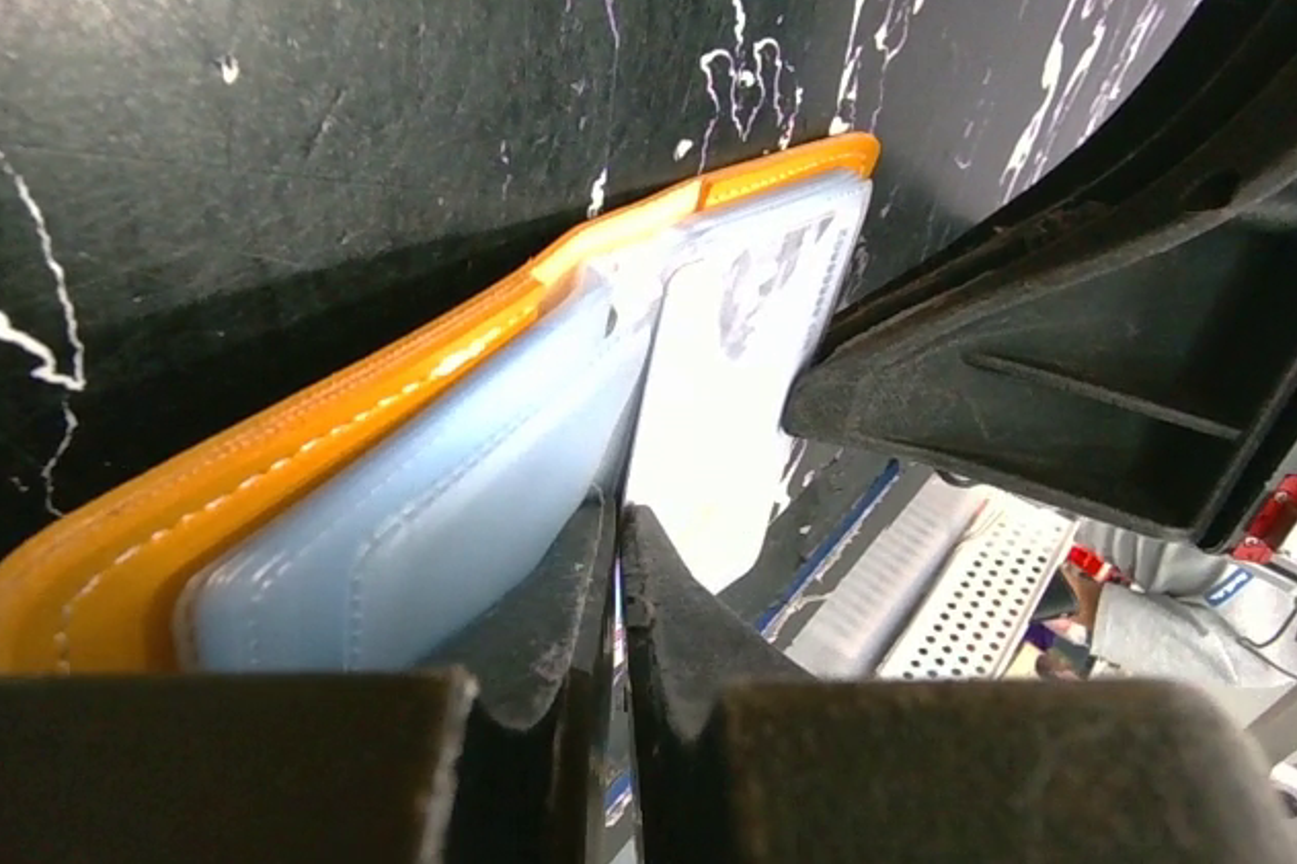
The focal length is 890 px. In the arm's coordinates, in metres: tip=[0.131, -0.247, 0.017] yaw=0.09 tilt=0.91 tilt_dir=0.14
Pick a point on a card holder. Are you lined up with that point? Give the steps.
Card holder: pixel (79, 596)
Spot straight below the gripper: (591, 499)
Offset right in the image ≈ -0.065 m
Offset up in the image ≈ 0.065 m (measured in the arm's xy plane; from this camera angle, the point appears below the landing spot)
Image right, in the arm's axes = (cos(yaw), sin(yaw)) = (cos(0.09), sin(0.09)) = (0.996, 0.090)
Image up, in the arm's axes = (-sin(yaw), cos(yaw)) = (-0.090, 0.996)
Move = offset right × image right + offset up × image up = -0.065 × (0.996, 0.090) + 0.065 × (-0.090, 0.996) = (-0.071, 0.059) m
Target = tip + move = (0.131, -0.247) + (-0.071, 0.059) = (0.060, -0.188) m
Distance to move = √((-0.071)² + 0.059²) = 0.092 m
Lined up (within 0.02 m)? 0.092 ≥ 0.02, so no
